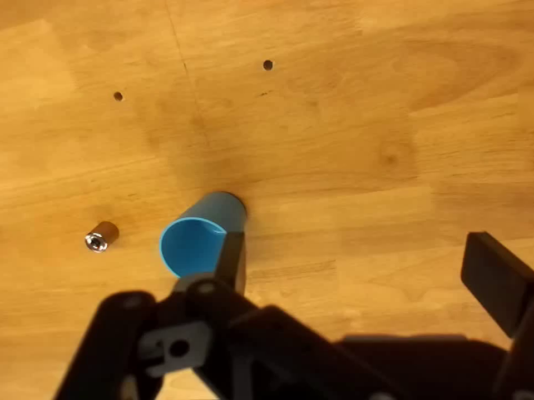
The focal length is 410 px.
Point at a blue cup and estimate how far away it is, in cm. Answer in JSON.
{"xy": [215, 218], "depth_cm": 38.4}
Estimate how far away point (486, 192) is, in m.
0.41
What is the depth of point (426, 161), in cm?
40.0
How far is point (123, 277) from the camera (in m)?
0.52
